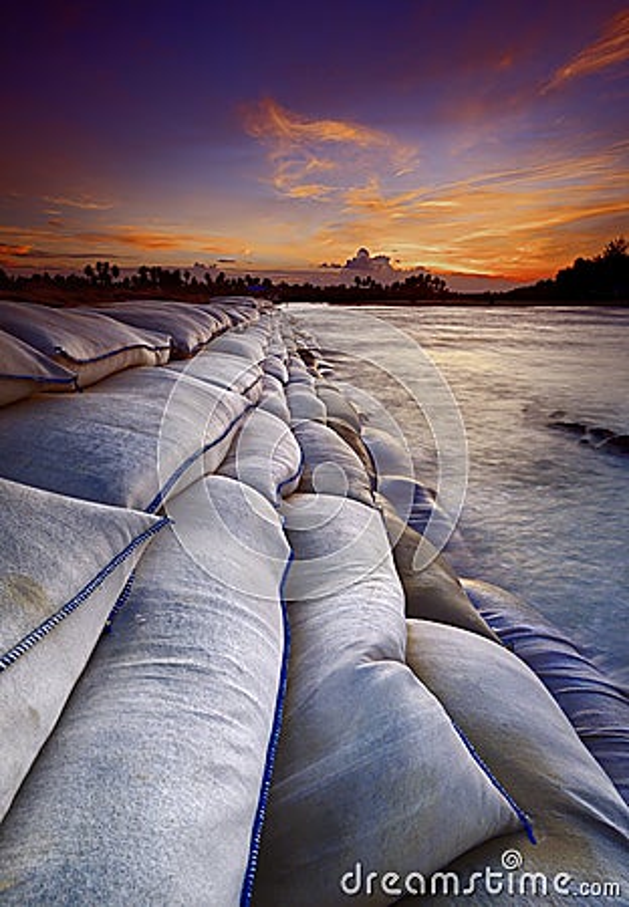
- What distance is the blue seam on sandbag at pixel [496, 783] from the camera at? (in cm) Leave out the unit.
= 117.7
